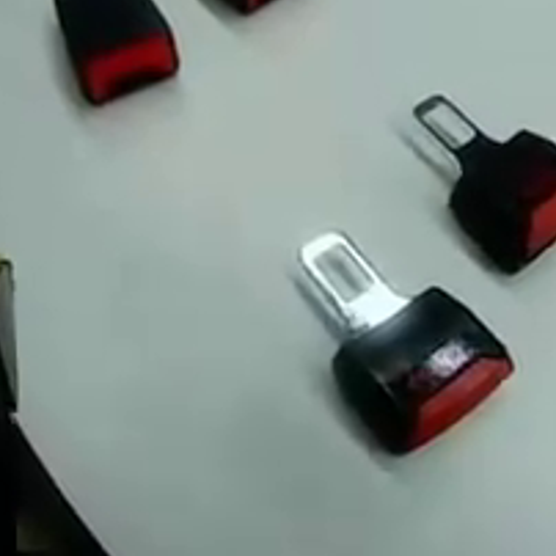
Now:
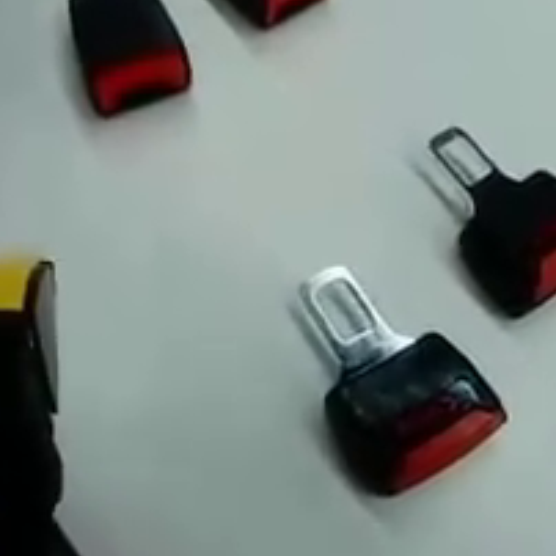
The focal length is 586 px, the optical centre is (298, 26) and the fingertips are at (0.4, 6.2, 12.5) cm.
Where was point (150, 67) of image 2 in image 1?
[137, 55]
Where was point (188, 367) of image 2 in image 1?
[193, 337]
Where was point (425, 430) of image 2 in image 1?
[436, 384]
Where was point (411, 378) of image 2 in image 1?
[416, 333]
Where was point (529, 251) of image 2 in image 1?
[520, 206]
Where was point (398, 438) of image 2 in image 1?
[410, 394]
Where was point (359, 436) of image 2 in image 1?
[370, 394]
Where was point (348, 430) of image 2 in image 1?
[358, 389]
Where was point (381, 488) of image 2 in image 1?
[396, 446]
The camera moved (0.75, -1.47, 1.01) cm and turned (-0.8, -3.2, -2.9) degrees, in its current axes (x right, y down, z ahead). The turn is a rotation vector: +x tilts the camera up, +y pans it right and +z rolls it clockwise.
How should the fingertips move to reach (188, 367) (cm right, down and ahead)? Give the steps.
In image 1: (193, 337)
Lens distortion: too large to triangulate
Depth by eye: about 19.5 cm
Right of the camera: about -4.2 cm
Down from the camera: about 13.1 cm
Offset = (right, down, depth) - fingertips = (-4.2, 13.1, 19.5) - (0.4, 6.2, 12.5) = (-4.6, 6.9, 7.0) cm
Would the fingertips close on that exact spot? no
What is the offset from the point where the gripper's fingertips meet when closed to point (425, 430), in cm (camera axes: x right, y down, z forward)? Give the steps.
In image 1: (436, 384)
Lens distortion: too large to triangulate
Depth by eye: about 15.9 cm
Right of the camera: about 4.3 cm
Down from the camera: about 13.6 cm
Offset = (right, down, depth) - fingertips = (4.3, 13.6, 15.9) - (0.4, 6.2, 12.5) = (3.9, 7.4, 3.4) cm
Would the fingertips close on that exact spot? no
